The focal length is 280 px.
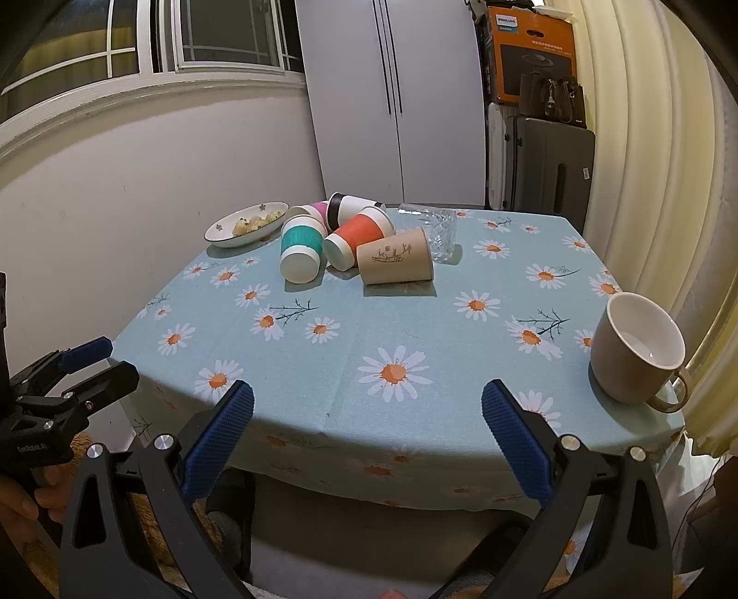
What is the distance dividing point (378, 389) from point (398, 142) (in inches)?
61.88

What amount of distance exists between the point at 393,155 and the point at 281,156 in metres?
0.650

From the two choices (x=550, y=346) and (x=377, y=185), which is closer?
(x=550, y=346)

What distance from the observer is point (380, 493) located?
0.298 m

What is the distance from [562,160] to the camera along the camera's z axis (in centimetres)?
84.0

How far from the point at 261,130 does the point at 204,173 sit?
44.6 centimetres

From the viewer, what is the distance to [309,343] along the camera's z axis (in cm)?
29.9

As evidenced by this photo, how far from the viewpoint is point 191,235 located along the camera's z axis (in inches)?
31.54

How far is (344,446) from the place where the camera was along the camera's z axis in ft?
0.700

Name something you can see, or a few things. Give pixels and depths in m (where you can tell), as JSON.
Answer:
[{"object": "beige mug", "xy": [639, 348]}, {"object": "clear glass", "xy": [431, 229]}, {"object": "black-and-white cup", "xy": [353, 206]}, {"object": "daisy-print blue cloth", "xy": [415, 332], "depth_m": 0.293}, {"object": "brown kraft cup", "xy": [395, 257], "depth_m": 0.328}, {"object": "teal-sleeved cup", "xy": [300, 251], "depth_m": 0.363}]

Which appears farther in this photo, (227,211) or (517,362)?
(227,211)

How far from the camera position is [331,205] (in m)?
0.475

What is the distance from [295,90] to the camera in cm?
123.7

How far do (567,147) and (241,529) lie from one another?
1.599 m

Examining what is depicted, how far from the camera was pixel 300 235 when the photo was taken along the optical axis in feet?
1.268

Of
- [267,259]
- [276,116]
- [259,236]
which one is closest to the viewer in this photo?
[267,259]

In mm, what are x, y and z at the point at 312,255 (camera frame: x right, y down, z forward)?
(-71, -68, 371)

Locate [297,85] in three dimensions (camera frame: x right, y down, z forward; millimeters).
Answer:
(-395, -1280, 1238)
